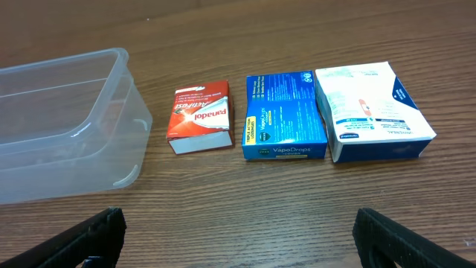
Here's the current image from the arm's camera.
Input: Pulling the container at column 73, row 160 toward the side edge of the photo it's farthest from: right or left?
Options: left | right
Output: right
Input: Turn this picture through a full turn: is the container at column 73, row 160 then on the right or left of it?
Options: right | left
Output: left
